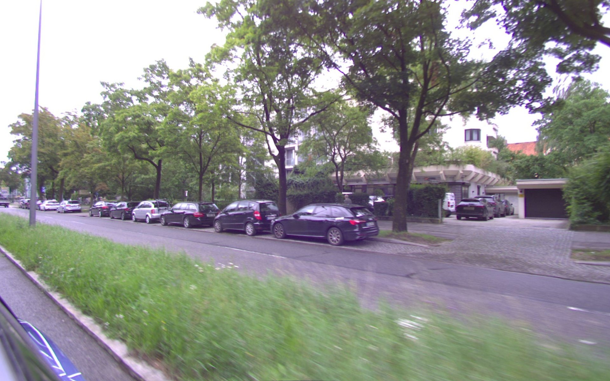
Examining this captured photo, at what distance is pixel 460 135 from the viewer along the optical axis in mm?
34859

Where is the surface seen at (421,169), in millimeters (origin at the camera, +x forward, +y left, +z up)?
(28299, -10350, 1863)

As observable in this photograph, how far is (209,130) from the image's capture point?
21.1 m

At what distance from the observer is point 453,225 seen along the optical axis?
1697 centimetres

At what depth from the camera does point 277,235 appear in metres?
13.1

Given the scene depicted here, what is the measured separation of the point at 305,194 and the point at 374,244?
45.0ft

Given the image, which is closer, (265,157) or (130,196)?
(265,157)

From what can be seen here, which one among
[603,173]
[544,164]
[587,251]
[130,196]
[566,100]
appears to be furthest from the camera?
[130,196]

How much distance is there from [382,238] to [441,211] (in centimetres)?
832

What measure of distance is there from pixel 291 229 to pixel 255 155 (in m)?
24.1

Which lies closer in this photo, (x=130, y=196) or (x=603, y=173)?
(x=603, y=173)

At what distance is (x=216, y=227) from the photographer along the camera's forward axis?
15.9 m

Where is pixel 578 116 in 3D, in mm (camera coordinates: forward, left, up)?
(39632, -33749, 8852)

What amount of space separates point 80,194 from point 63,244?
245 ft

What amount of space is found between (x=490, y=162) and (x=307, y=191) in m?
19.0

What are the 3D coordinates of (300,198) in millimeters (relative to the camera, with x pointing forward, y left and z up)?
(25727, 359, -623)

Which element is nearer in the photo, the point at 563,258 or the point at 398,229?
the point at 563,258

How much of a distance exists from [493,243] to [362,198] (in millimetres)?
10683

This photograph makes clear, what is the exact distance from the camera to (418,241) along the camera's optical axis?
1184 cm

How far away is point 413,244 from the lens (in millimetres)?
11254

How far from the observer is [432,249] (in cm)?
1067

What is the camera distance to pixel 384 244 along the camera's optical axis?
38.0ft

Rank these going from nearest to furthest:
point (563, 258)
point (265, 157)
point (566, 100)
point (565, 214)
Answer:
point (563, 258), point (566, 100), point (565, 214), point (265, 157)
